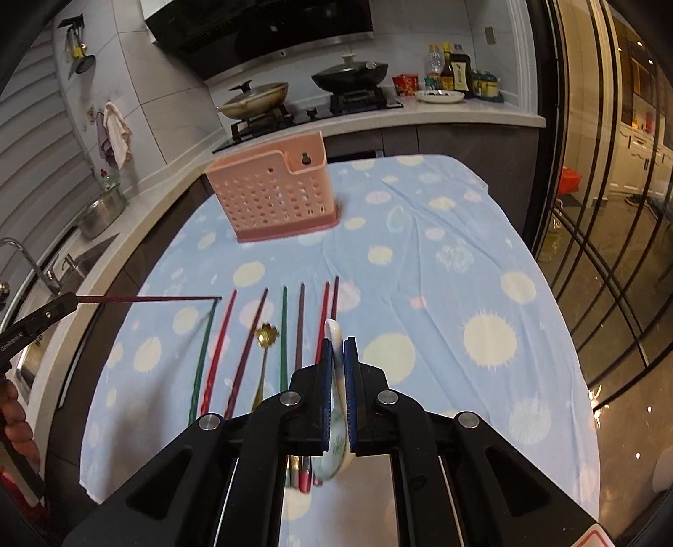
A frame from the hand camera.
Question: Camera distance of the point at (415, 67)?
Answer: Roughly 94.0 cm

Question: Give me the direct distance from the point at (207, 410) to the point at (363, 74).
Answer: Roughly 105.9 cm

Question: From the camera, how far is the point at (200, 120)?
Answer: Roughly 98.9 cm

Question: I'm wondering how far the point at (415, 67) is from the point at (200, 120).
Answer: Roughly 111.8 cm

Question: What is the direct line distance between the point at (148, 370) and the point at (393, 403)?
Answer: Roughly 36.8 cm

Question: what is distance of the point at (204, 152) to the camera
Answer: Roughly 98.3 cm

